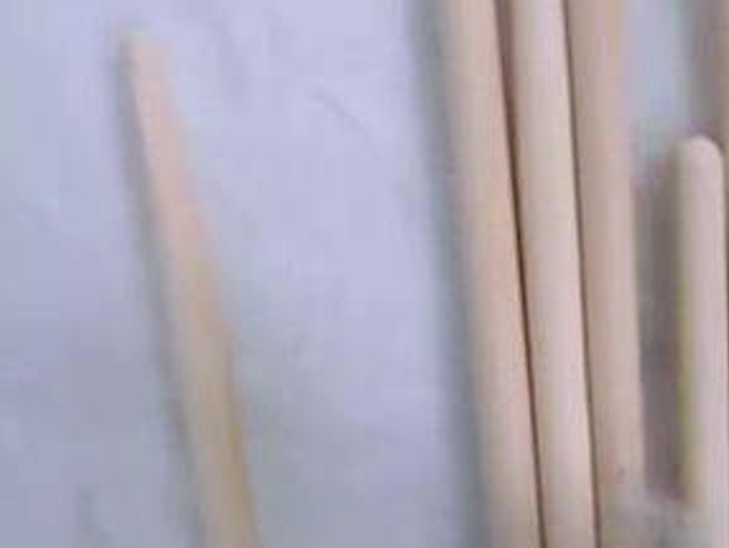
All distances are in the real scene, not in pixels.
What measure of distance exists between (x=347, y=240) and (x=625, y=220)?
0.098 ft

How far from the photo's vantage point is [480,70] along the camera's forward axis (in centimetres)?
12.2

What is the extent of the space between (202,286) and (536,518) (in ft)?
0.146

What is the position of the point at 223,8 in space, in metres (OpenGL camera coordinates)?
(-0.014, 0.027, -0.126)

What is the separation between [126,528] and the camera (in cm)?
13.1

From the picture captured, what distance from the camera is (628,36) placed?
12.0cm

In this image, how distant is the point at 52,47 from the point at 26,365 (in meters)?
0.034

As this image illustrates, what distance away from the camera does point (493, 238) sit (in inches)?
4.83

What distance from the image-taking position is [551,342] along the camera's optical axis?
0.122m

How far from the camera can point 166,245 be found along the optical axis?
127 mm

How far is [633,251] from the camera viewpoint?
12.1 cm

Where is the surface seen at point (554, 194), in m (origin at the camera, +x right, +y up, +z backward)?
(0.020, 0.008, -0.121)

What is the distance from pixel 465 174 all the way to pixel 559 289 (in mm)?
16

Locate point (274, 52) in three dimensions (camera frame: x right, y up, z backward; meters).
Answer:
(-0.009, 0.023, -0.125)

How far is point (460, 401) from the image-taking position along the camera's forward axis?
12.5cm

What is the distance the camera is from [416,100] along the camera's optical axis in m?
0.124

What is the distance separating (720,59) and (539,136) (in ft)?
0.066
